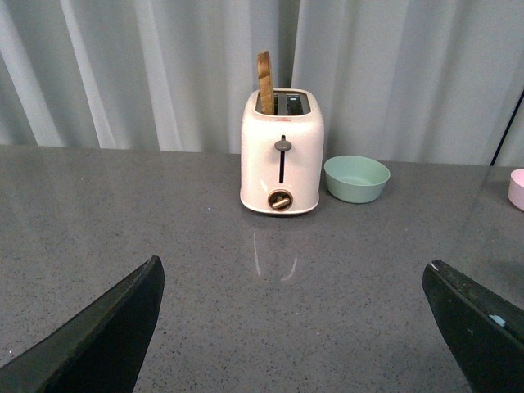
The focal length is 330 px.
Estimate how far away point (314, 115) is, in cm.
50.5
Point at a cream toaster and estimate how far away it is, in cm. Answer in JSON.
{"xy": [282, 143], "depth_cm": 45.9}
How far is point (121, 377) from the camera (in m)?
0.078
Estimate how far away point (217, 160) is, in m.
0.764
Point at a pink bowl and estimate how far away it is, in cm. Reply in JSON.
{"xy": [516, 194], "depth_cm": 59.3}
